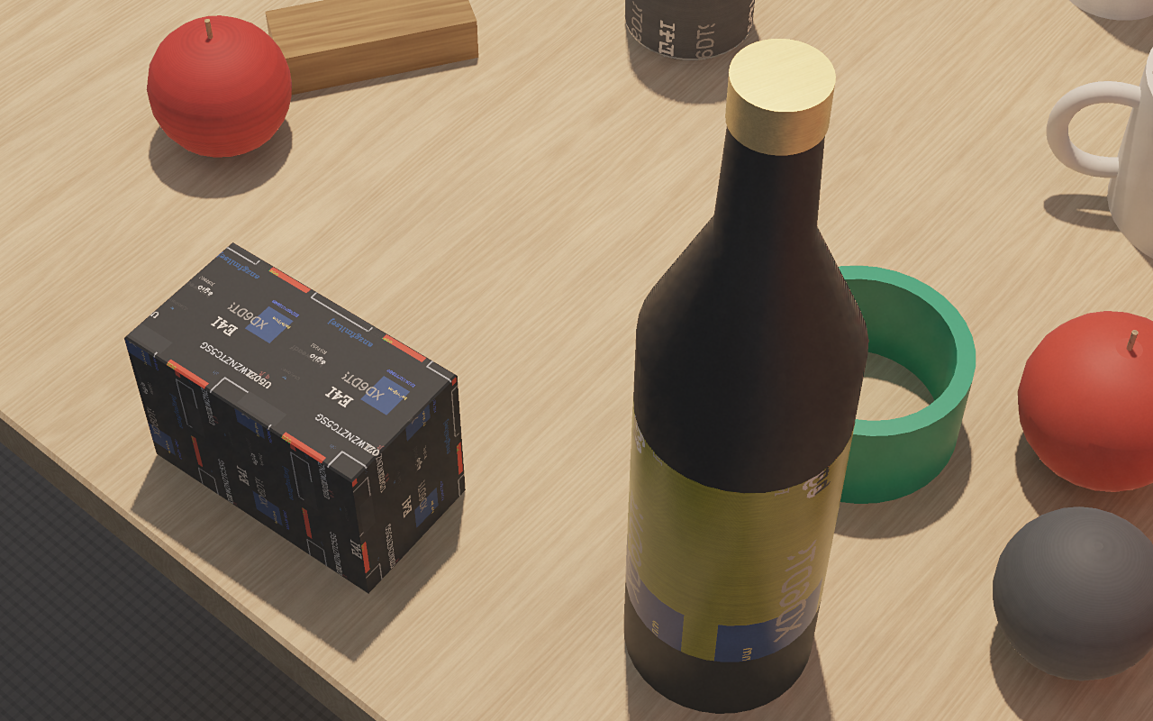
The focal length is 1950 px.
est. distance the block at 370,39 to the bottle at 744,408 (centimetres)	42
the spot at pixel 669,552 distance from lens (centimetres)	69
range to the ball at 1076,593 (centimetres)	72
the mug at 1130,159 depth (centimetres)	90
estimated depth of the block at 370,39 (centimetres)	96
sensor-to-spot at pixel 380,422 distance (centimetres)	75
